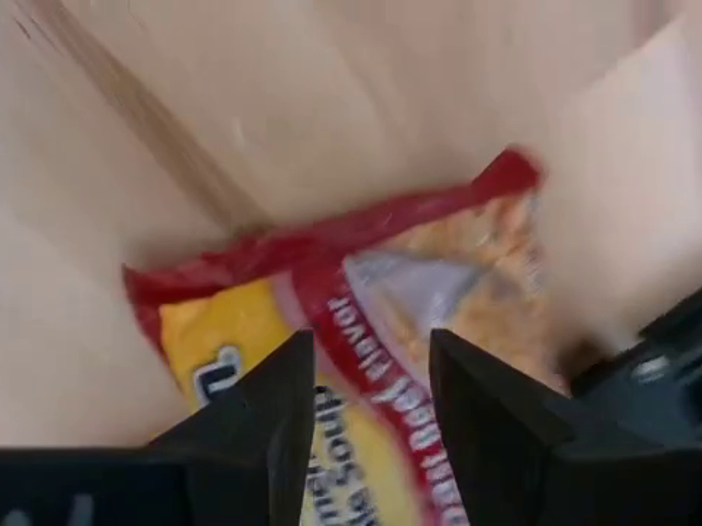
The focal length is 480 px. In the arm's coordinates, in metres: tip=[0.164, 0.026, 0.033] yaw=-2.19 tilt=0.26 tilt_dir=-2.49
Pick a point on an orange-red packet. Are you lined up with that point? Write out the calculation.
Orange-red packet: pixel (373, 351)
Going straight down, the gripper lands at: (366, 323)
Error right in the image: about 0.002 m
Error up in the image: about -0.007 m
Image right, in the arm's axes = (cos(yaw), sin(yaw)) = (cos(-2.19), sin(-2.19)) = (-0.580, -0.814)
Image up, in the arm's axes = (-sin(yaw), cos(yaw)) = (0.814, -0.580)
Move = error right * image right + error up * image up = 0.002 * (-0.580, -0.814) + (-0.007) * (0.814, -0.580) = (-0.007, 0.002) m
New position = tip + move = (0.164, 0.026) + (-0.007, 0.002) = (0.157, 0.028) m
Length of the move = sqrt((-0.007)^2 + 0.002^2) = 0.007 m
Lined up (within 0.02 m)? 0.007 < 0.02, so yes
